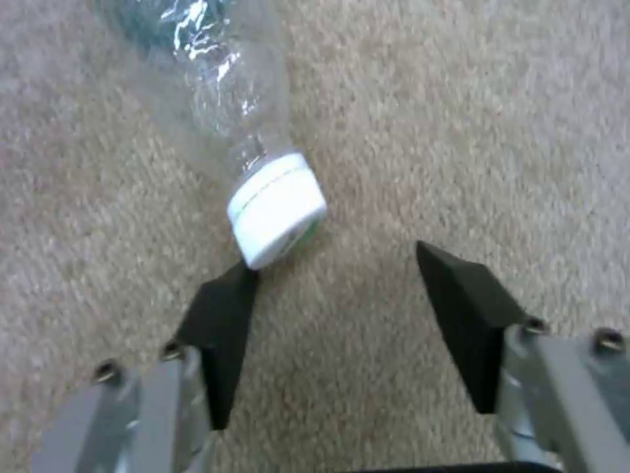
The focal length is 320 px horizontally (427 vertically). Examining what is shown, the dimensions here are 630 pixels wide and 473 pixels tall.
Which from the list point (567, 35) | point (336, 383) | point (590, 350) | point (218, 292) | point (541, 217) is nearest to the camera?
point (590, 350)

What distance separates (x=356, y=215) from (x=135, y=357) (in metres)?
0.09

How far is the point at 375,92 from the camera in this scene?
154 mm

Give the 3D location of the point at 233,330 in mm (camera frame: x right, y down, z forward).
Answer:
(-22, 20, 90)

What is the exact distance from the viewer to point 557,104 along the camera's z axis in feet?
0.55

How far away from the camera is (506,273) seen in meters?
0.14

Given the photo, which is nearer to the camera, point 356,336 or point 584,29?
point 356,336

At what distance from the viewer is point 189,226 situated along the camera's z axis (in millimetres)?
126

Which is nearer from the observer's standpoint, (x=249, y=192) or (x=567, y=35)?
(x=249, y=192)

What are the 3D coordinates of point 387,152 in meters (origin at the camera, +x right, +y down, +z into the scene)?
(0.033, -0.027, 0.146)

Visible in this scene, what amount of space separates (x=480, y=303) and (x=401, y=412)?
0.161ft

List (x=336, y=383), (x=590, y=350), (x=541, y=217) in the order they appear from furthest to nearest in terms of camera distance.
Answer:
(x=541, y=217), (x=336, y=383), (x=590, y=350)

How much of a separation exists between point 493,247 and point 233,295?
11.2cm

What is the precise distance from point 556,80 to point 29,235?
0.807 ft

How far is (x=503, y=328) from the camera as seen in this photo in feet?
0.26

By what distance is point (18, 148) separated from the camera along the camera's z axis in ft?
0.41

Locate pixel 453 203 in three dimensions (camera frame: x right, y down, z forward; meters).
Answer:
(0.062, -0.010, 0.143)

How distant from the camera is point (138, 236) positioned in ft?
0.40

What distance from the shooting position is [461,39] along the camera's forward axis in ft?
0.55

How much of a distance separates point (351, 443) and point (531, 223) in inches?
4.27

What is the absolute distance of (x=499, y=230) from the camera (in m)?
0.14

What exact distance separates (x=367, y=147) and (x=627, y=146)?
13.7cm
